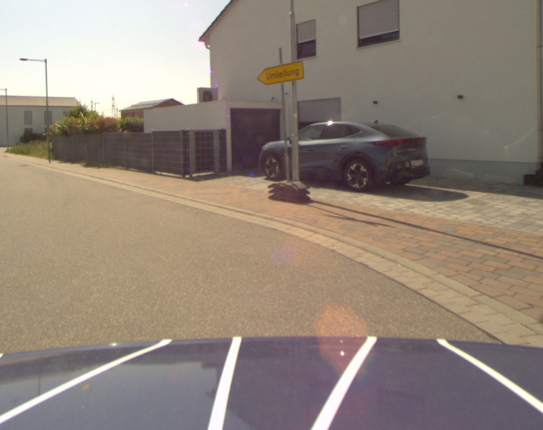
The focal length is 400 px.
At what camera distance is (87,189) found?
1141 centimetres

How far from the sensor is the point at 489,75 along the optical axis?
9.94m

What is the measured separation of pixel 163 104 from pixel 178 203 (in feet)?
233

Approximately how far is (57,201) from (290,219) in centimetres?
629

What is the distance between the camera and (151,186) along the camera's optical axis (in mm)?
11415

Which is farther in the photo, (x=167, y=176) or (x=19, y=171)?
(x=19, y=171)

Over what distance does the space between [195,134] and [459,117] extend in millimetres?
7463

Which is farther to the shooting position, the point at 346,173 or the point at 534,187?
the point at 534,187

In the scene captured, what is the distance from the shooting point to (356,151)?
8.85 m

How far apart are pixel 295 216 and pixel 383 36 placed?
24.8 ft

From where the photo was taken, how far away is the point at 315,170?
32.1 ft

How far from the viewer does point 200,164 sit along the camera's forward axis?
41.0 ft

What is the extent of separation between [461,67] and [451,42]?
29.2 inches

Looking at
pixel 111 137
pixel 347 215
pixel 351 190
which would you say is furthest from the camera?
pixel 111 137

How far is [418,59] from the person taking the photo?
36.3ft

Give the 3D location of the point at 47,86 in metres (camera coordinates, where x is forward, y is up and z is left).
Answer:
(23.59, 8.12, 14.54)

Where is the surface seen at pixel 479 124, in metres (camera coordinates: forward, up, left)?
(10.35, 2.33, -5.22)

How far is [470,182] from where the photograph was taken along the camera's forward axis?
10.9m

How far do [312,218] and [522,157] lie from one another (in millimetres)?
6090

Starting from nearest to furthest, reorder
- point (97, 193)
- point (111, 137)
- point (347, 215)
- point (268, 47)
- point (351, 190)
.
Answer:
point (347, 215) → point (351, 190) → point (97, 193) → point (268, 47) → point (111, 137)

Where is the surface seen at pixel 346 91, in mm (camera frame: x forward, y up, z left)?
(12894, 4037, -2435)

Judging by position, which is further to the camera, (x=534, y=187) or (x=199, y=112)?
(x=199, y=112)

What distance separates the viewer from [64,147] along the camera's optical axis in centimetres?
2248
